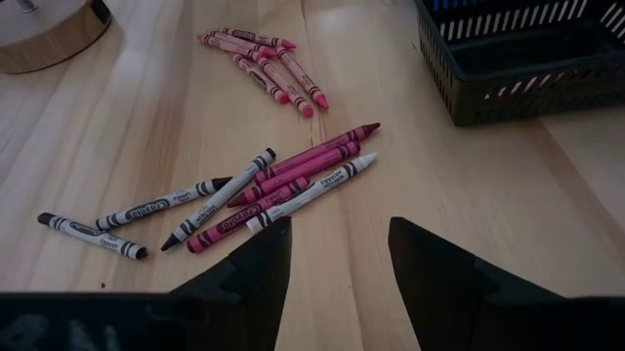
Measuring x from the photo's centre, increasing to the right, is the silvery-grey crayon at (200,215)'s horizontal error positive or negative?
=> negative
If this image were displayed normally, would the silvery-grey crayon at (200,215) show up on the right or left half?
=> left
Cropping slivers off the image's upper edge, which object is lost sooner, the silvery-grey crayon at (200,215) or the pink crayon at (339,154)?
=> the pink crayon
